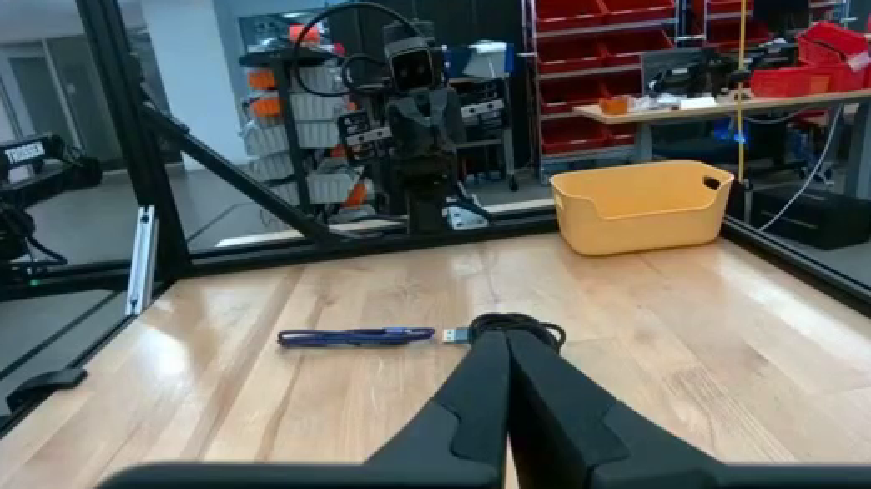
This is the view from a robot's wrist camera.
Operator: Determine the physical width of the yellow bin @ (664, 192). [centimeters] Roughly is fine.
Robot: 19 cm wide.
